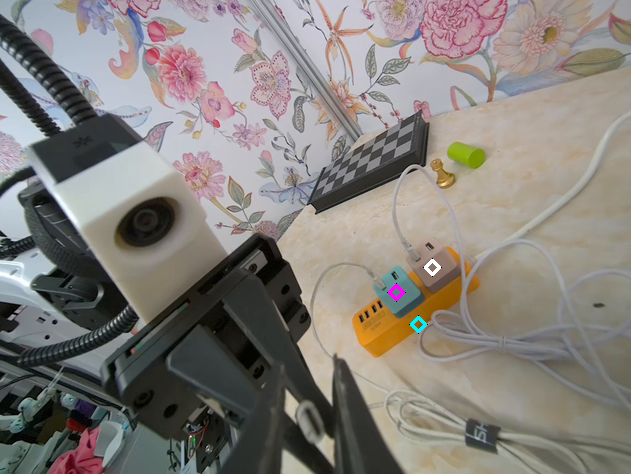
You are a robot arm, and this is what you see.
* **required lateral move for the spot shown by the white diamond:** Right
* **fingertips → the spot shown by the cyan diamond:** 11 in
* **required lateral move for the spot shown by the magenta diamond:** Right
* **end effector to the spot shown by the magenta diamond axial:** 7 in
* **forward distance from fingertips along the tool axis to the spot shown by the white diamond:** 7 in
